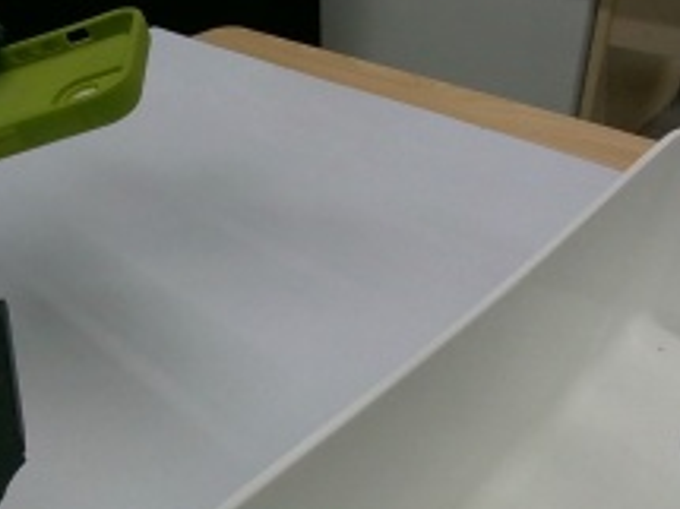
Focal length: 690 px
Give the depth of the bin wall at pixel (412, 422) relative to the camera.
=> ~18.2 cm
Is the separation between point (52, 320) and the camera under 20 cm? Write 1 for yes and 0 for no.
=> 0
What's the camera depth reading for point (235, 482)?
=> ~25.2 cm
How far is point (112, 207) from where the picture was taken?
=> ~42.3 cm
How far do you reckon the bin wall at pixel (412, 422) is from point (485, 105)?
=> ~43.9 cm
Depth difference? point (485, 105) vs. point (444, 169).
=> ~13.0 cm
